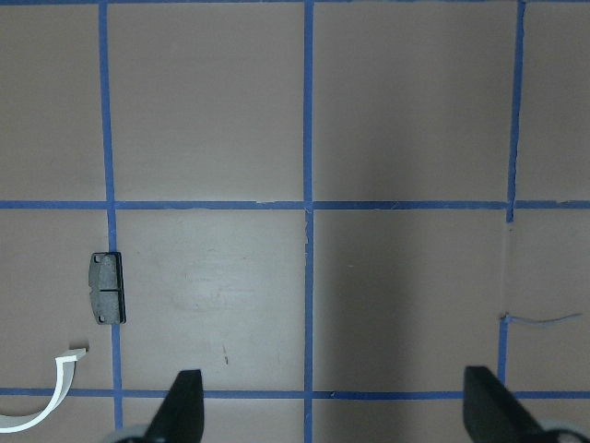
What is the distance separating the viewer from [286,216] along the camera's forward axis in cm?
51.6

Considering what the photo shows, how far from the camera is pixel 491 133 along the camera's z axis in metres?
0.504

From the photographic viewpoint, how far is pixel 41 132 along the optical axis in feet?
1.673

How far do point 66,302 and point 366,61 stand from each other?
0.466 meters

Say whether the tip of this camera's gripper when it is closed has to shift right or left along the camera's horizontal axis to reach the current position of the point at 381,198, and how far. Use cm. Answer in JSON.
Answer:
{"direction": "right", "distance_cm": 8.8}

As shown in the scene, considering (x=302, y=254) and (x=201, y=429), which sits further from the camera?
(x=302, y=254)

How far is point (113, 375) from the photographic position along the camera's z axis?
538 mm

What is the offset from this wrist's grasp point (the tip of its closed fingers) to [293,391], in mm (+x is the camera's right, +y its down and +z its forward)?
(-17, 154, 378)

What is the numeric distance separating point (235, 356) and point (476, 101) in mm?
423

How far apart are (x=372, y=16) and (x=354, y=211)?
22.7 cm

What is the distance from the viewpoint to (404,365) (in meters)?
0.533

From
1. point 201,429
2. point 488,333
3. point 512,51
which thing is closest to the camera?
point 201,429

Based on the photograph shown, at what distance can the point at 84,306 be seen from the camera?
53.0cm

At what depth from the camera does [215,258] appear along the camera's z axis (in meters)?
0.522

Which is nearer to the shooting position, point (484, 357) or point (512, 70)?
point (512, 70)

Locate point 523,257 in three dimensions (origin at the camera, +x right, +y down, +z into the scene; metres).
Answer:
(0.274, 0.042, 0.519)

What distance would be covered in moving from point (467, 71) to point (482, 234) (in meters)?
0.193

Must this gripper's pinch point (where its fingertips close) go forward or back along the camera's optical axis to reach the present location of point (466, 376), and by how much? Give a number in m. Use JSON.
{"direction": "back", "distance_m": 0.018}

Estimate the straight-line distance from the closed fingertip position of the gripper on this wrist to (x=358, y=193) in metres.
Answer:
0.370

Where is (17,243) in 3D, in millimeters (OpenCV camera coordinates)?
(-343, 24, 523)

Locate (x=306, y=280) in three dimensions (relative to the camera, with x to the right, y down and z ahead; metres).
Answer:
(0.011, 0.070, 0.524)

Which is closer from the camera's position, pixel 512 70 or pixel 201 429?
pixel 201 429

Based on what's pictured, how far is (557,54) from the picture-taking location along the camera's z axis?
0.495 meters

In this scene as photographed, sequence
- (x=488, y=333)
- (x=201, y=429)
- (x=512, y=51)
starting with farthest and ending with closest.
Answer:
(x=488, y=333), (x=512, y=51), (x=201, y=429)

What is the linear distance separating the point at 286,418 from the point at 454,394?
0.699 feet

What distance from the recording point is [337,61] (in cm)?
49.8

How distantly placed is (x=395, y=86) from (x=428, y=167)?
0.336ft
